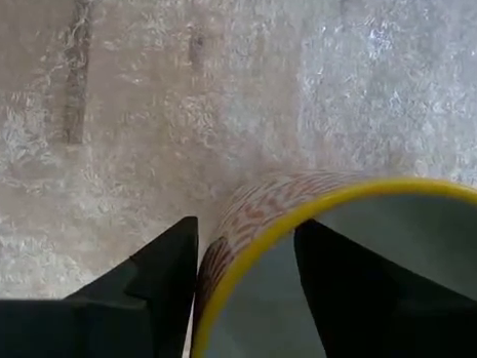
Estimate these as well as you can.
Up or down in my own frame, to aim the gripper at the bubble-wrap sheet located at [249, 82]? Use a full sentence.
To aim directly at the bubble-wrap sheet located at [249, 82], the end effector must shift, in its own frame, up.
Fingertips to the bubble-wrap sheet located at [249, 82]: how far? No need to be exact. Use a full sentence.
The distance separating the bubble-wrap sheet from the fingertips is 7 centimetres.
